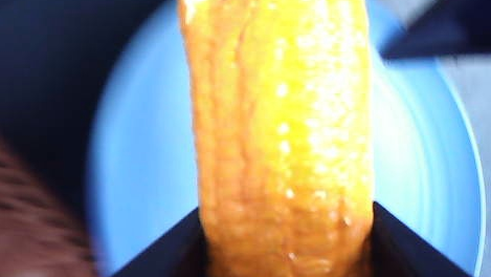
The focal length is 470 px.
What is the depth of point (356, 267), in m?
0.096
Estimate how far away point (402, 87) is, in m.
0.291
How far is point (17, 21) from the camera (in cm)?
27.5
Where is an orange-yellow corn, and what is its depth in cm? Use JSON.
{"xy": [273, 15], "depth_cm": 9.2}
